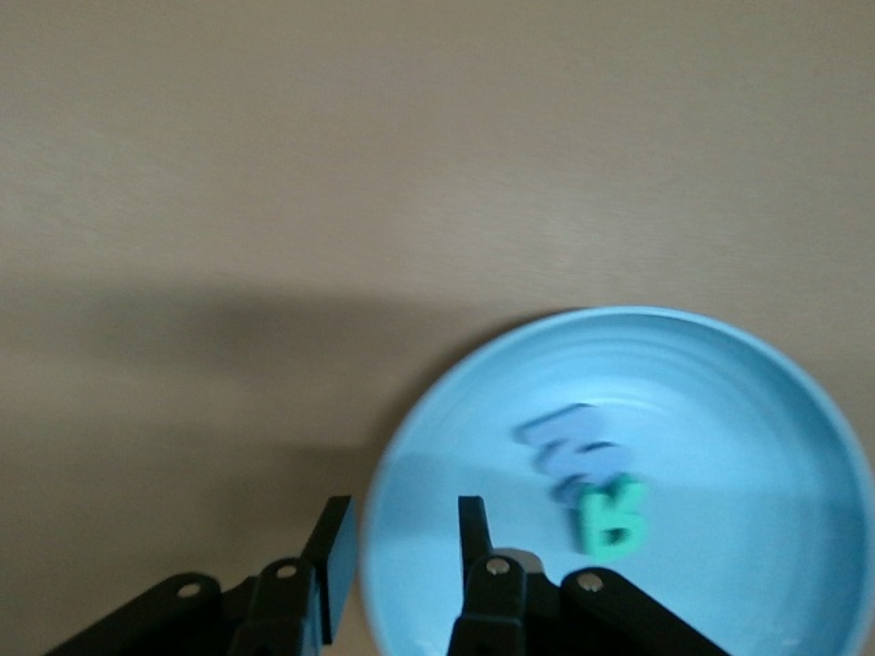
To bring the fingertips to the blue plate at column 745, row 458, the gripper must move 5.4 inches to the right, 0.0 inches up and 2.0 inches forward.
